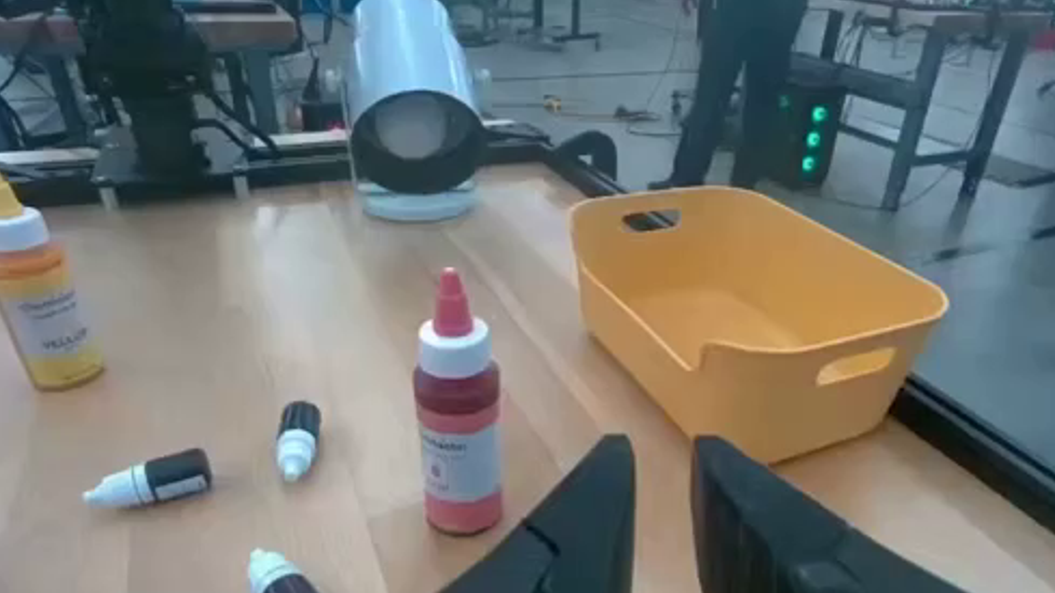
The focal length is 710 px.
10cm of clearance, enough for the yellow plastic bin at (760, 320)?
no

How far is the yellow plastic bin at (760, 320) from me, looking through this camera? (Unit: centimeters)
The depth is 48.0cm.

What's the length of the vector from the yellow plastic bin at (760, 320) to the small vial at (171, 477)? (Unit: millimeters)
Straight line: 354mm.

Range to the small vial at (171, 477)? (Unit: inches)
Approximately 12.2in.

